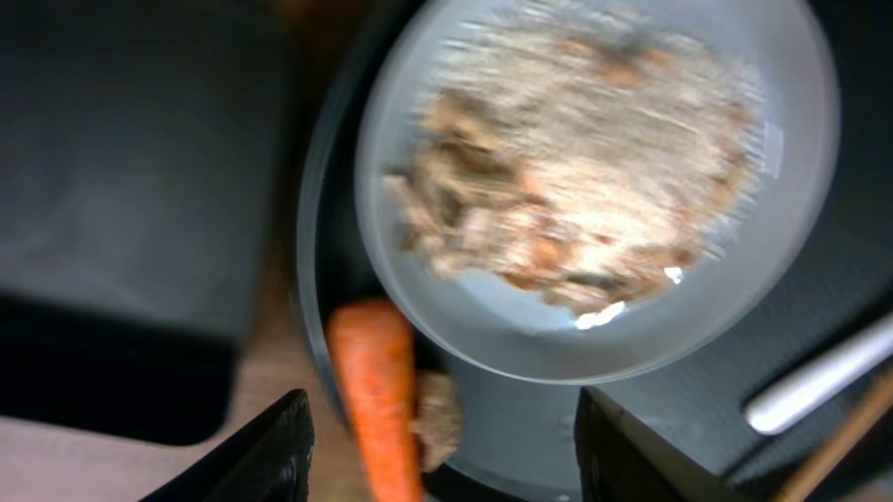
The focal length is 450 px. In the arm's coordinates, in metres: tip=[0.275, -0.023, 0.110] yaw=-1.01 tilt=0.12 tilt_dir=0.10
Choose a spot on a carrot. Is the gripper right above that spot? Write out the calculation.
Carrot: pixel (377, 391)
Spot straight below the gripper: (432, 249)
Gap right in the picture ~ -0.024 m
Gap up in the picture ~ -0.058 m
Picture right, in the arm's axes = (cos(yaw), sin(yaw)) = (cos(-1.01), sin(-1.01)) = (0.532, -0.847)
Picture up, in the arm's axes = (-sin(yaw), cos(yaw)) = (0.847, 0.532)
Move = gap right * picture right + gap up * picture up = -0.024 * (0.532, -0.847) + (-0.058) * (0.847, 0.532) = (-0.062, -0.011) m
New position = tip + move = (0.275, -0.023) + (-0.062, -0.011) = (0.213, -0.034) m
Length of the move = sqrt((-0.062)**2 + (-0.011)**2) = 0.063 m
Lined up (within 0.02 m)? 0.063 >= 0.02, so no
